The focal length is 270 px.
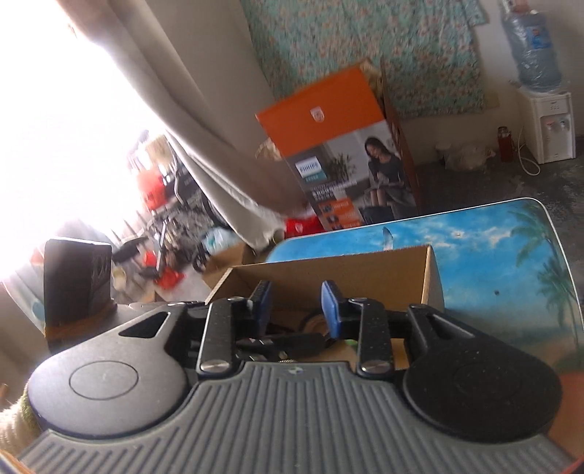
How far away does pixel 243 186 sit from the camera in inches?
56.16

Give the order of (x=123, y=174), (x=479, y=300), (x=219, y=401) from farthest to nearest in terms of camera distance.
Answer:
(x=123, y=174) → (x=479, y=300) → (x=219, y=401)

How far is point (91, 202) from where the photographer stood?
6.185ft

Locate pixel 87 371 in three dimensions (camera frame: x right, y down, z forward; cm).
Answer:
(-4.9, 3.5, 4.3)

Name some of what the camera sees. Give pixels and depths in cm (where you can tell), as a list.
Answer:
- black block (77,277)
- curtain (204,139): 131.2 cm

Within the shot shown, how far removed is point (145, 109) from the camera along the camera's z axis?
118.5 centimetres

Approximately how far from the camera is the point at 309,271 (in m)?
0.37

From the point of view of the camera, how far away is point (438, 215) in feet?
1.55

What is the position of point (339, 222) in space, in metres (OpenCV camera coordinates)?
(0.206, -0.004, 1.257)

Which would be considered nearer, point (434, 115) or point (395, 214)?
point (395, 214)

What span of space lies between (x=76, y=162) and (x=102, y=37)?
126.8cm

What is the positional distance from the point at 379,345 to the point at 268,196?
1.47 metres

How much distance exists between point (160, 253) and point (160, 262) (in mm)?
59

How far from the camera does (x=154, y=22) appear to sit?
3.359ft

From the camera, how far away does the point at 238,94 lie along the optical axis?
1.45 meters

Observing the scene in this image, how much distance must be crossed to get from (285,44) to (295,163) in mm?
929

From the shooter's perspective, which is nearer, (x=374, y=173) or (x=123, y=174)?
(x=374, y=173)

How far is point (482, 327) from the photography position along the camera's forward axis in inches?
10.21
